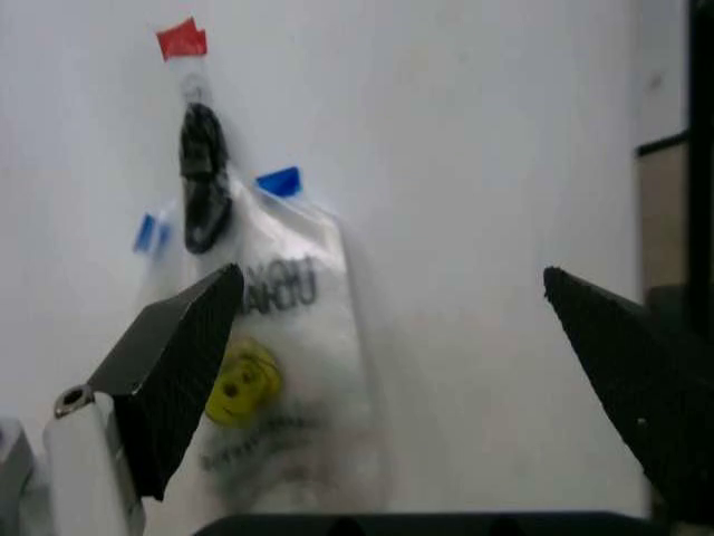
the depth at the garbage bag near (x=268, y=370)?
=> Approximately 47.7 cm.
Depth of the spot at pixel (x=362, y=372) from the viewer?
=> Approximately 45.7 cm.
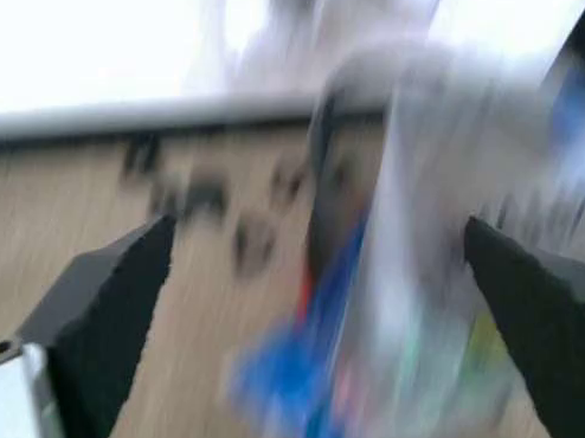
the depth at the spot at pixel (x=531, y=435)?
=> Approximately 49.0 cm.
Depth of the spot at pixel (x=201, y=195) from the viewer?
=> Approximately 58.4 cm.
